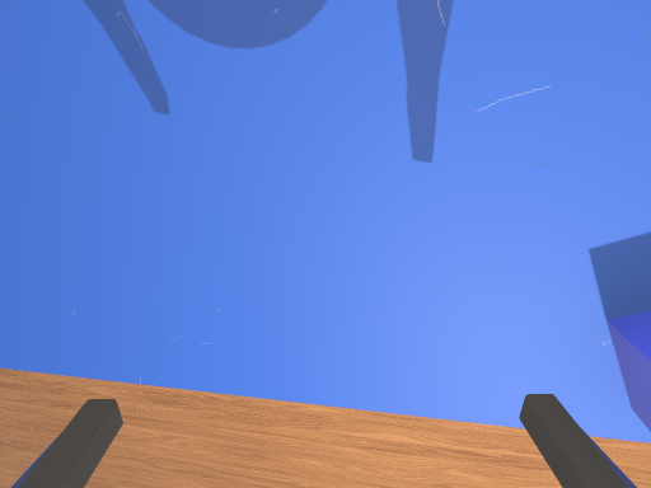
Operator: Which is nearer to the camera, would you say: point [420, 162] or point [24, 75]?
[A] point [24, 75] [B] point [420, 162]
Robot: B
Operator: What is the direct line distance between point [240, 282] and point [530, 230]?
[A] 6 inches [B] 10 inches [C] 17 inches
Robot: A
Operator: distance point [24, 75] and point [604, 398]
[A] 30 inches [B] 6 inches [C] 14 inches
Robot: C
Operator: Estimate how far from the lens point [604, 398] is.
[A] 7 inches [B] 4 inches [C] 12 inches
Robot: A
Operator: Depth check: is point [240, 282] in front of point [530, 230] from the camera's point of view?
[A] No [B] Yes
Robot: A
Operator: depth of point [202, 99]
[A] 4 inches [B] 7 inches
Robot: B
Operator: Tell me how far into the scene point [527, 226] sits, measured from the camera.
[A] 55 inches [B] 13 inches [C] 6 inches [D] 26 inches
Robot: C
